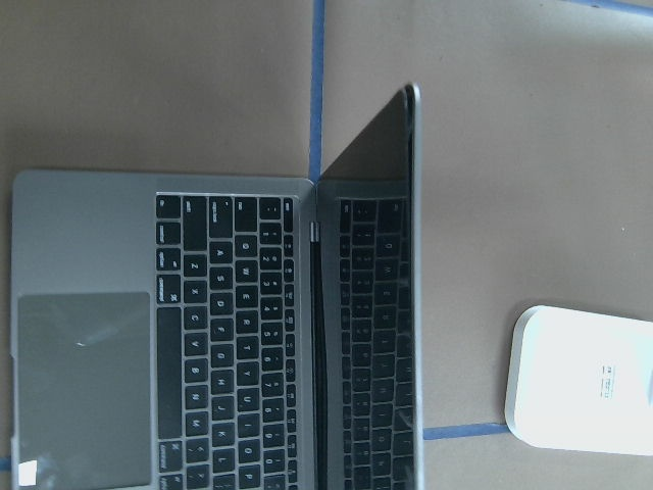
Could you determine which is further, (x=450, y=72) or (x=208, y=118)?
(x=450, y=72)

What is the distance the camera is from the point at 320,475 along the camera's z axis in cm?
36.9

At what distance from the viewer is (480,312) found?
414 mm

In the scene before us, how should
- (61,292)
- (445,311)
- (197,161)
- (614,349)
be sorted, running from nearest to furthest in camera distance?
1. (61,292)
2. (197,161)
3. (445,311)
4. (614,349)

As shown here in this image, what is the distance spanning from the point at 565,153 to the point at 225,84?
312 millimetres

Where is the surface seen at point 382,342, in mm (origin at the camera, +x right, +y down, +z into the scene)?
(28, 48, 242)

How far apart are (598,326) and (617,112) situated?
0.678ft

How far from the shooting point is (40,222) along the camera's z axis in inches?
13.05

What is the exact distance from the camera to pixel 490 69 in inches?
16.79

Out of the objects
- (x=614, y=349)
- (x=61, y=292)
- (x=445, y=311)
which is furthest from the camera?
(x=614, y=349)

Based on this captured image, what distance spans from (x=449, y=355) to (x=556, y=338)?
10.2 centimetres

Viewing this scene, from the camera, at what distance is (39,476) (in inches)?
12.76

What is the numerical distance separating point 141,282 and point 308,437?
17.3cm

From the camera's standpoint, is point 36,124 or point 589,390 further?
point 589,390

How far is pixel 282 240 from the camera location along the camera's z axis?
37.0cm

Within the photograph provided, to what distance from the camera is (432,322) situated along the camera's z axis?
40.3 cm

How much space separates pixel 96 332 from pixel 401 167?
0.261m

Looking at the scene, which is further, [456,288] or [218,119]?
[456,288]

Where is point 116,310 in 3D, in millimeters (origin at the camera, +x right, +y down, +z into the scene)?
(-151, 45, 340)

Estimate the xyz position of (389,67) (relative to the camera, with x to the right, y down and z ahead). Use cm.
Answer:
(5.3, -15.3, 40.4)

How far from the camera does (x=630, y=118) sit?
0.461 m

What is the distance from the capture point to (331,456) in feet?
1.213

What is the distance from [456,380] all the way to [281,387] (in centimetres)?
15.2
